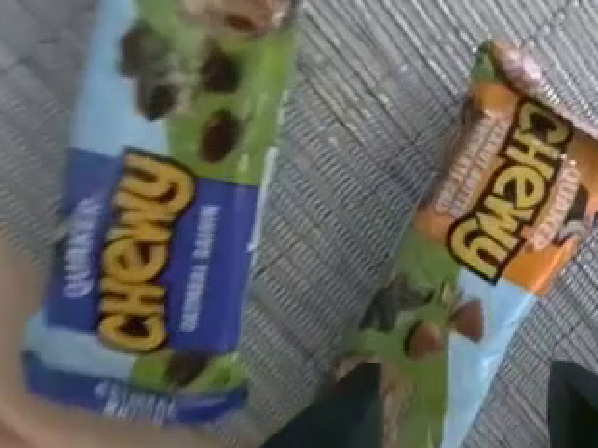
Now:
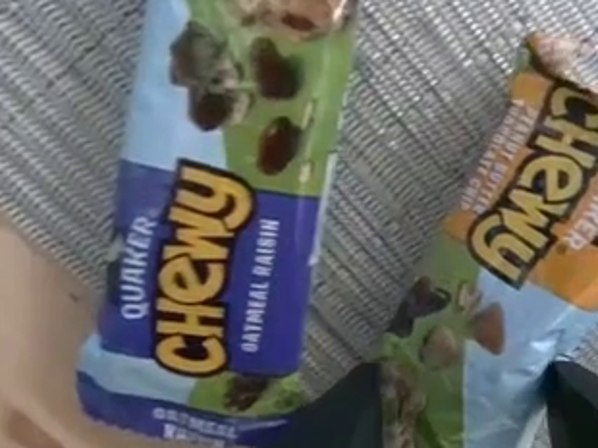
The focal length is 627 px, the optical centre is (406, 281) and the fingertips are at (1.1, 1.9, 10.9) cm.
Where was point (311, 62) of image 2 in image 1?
[251, 60]
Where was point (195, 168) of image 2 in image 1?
[140, 155]
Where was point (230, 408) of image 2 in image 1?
[170, 385]
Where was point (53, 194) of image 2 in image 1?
[4, 177]
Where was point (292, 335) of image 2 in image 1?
[230, 315]
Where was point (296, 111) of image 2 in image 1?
[236, 103]
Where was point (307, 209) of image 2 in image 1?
[246, 197]
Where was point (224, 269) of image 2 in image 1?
[165, 251]
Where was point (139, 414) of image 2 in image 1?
[82, 390]
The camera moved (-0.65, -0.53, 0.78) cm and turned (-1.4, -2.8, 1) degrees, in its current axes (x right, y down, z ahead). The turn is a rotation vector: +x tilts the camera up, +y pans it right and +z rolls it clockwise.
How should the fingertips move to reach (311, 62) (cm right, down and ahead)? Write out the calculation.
In image 1: (251, 60)
Lens distortion: small
With the camera's turn undone = (251, 60) rotated by (1.4, 2.8, -1) degrees = (278, 48)
Parallax in x = 278 - 311 = -33 px
Pixels from centre = 278 - 406 = -128 px
Depth = (focal length × move right - pixels from centre × move ahead) / parallax = (627 × (-0.65) - (-128) × 0.78) / (-33) = (-407.55 - (-99.84)) / (-33) = -307.71 / (-33) = 9.3 cm
Right of the camera = (x - centre x) × depth / focal length = (311 - 406) × 9.3 / 627 = -1.4 cm
Down from the camera = (y - centre y) × depth / focal length = (62 - 281) × 9.3 / 627 = -3.2 cm
Offset = (right, down, depth) - fingertips = (-1.4, -3.2, 9.3) - (1.1, 1.9, 10.9) = (-2.5, -5.1, -1.6) cm
Would the fingertips close on that exact spot? no
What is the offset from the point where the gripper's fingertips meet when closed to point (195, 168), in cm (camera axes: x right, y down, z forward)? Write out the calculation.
In image 1: (140, 155)
Lens distortion: small
With the camera's turn undone = (140, 155) rotated by (1.4, 2.8, -1) degrees = (172, 146)
Parallax in x = 172 - 195 = -23 px
Pixels from centre = 172 - 406 = -234 px
Depth = (focal length × move right - pixels from centre × move ahead) / parallax = (627 × (-0.65) - (-234) × 0.78) / (-23) = (-407.55 - (-182.52)) / (-23) = -225.03 / (-23) = 9.8 cm
Right of the camera = (x - centre x) × depth / focal length = (195 - 406) × 9.8 / 627 = -3.3 cm
Down from the camera = (y - centre y) × depth / focal length = (168 - 281) × 9.8 / 627 = -1.8 cm
Offset = (right, down, depth) - fingertips = (-3.3, -1.8, 9.8) - (1.1, 1.9, 10.9) = (-4.4, -3.7, -1.1) cm
Would the fingertips close on that exact spot? no
